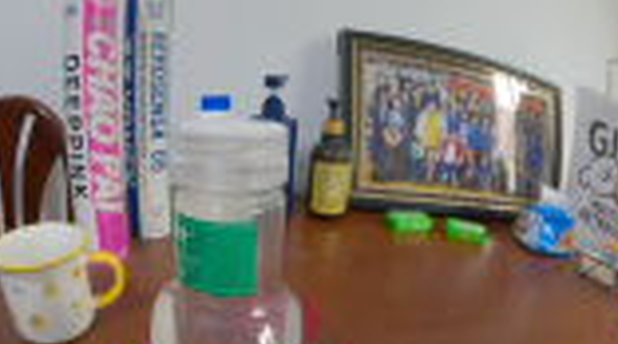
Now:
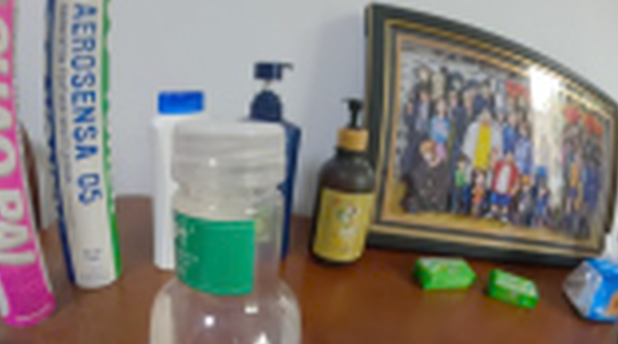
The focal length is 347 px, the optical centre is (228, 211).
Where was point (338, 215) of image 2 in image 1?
[327, 179]
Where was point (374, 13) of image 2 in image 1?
[344, 37]
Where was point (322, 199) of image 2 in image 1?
[314, 169]
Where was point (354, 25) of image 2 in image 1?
[327, 46]
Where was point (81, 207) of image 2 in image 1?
[151, 175]
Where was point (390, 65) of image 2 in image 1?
[357, 74]
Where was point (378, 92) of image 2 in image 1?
[349, 94]
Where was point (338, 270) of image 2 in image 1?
[329, 222]
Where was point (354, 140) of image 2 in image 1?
[335, 128]
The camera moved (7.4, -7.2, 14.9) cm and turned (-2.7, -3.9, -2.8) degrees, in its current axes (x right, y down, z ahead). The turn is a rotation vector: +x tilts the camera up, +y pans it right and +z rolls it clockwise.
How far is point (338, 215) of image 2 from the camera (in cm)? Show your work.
Match in image 1: (327, 179)
Lens distortion: small
With the camera's turn undone = (327, 179) rotated by (2.7, 3.9, 2.8) degrees = (356, 167)
Shift in y = 167 - 215 = -48 px
Pixels from centre = 167 - 211 = -44 px
Depth = (focal length * move down - pixels from centre * move ahead) / shift = (347 * (-7.2) - (-44) * 14.9) / (-48) = (-2498.4 - (-655.6)) / (-48) = -1842.8 / (-48) = 38.4 cm
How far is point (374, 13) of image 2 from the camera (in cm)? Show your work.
Match in image 1: (344, 37)
Lens distortion: too large to triangulate
Depth by eye ≈ 37.8 cm
